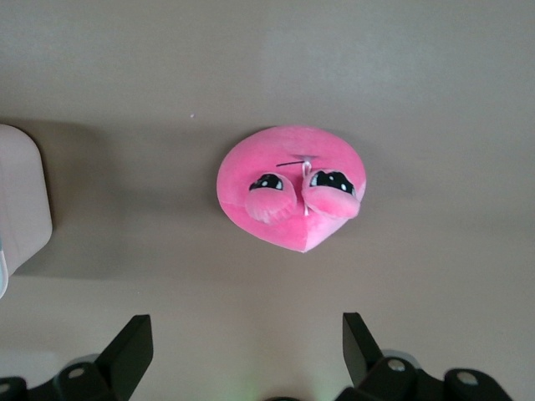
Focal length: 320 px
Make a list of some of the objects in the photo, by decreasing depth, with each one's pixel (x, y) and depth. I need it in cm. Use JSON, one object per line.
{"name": "white plastic container", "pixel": [25, 219], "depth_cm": 42.6}
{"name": "pink plush toy", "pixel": [292, 188], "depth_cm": 32.2}

